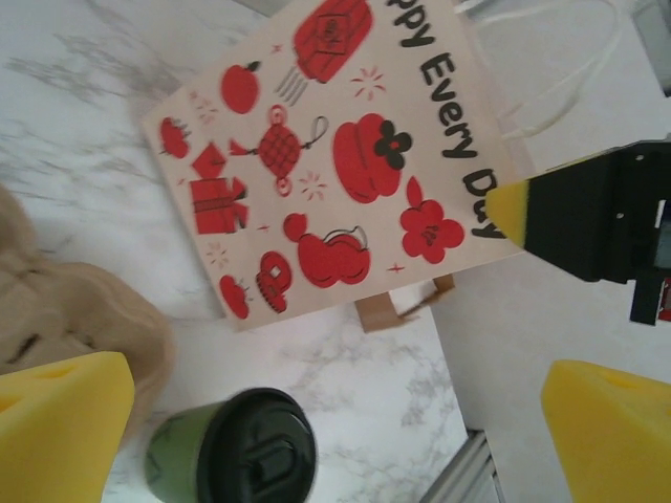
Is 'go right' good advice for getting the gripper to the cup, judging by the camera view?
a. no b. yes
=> a
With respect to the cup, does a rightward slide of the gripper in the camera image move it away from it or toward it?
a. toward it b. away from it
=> b
